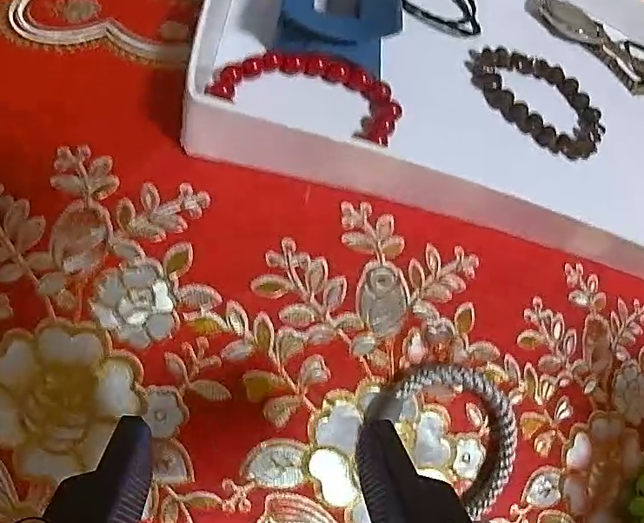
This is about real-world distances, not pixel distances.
the spot at [447, 98] distance from the spot at [245, 299]: 13.1 cm
greater camera distance (the spot at [422, 511], the white tray at [469, 191]): the white tray at [469, 191]
the spot at [408, 186] camera depth: 18.5 cm
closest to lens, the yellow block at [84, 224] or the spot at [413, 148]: not in view
